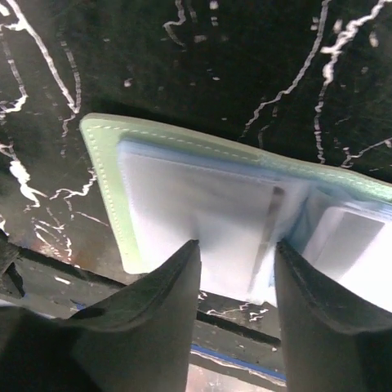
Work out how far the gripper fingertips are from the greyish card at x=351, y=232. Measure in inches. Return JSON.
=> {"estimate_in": 1.9}
